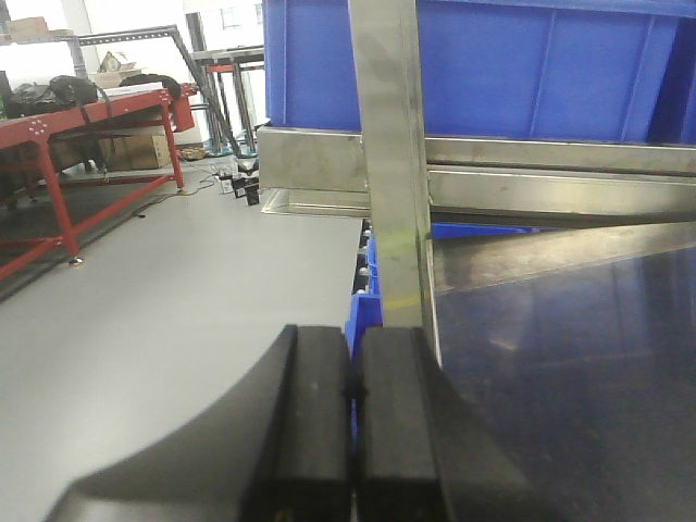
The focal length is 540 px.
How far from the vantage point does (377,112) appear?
0.53 meters

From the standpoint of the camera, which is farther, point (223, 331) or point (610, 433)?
point (223, 331)

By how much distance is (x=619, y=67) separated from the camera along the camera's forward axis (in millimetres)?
568

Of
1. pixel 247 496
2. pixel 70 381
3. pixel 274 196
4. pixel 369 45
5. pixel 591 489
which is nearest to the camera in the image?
pixel 247 496

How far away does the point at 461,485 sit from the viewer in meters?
0.07

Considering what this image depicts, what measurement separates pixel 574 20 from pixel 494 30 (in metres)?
0.08

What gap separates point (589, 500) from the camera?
285mm

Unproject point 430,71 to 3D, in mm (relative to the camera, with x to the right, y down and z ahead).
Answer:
(100, -176, 572)

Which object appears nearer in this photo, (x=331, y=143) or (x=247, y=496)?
(x=247, y=496)

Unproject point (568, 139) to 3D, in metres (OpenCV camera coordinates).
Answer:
(0.256, -0.107, 0.595)

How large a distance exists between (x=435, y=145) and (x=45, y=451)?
4.830 feet

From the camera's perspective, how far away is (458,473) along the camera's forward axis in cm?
7.0

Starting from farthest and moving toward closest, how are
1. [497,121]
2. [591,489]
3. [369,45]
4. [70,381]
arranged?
[70,381] → [497,121] → [369,45] → [591,489]

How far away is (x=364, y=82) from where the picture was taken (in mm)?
542

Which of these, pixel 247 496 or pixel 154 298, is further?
pixel 154 298

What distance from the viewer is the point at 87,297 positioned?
2.44 m

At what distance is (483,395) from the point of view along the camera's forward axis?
1.229ft

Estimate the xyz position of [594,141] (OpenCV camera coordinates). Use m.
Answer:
(0.281, -0.104, 0.588)

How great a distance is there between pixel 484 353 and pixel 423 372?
12.92 inches

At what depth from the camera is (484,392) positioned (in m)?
0.38

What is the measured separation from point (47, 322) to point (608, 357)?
92.00 inches

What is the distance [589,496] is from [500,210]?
31.8cm

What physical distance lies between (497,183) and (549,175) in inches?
2.13
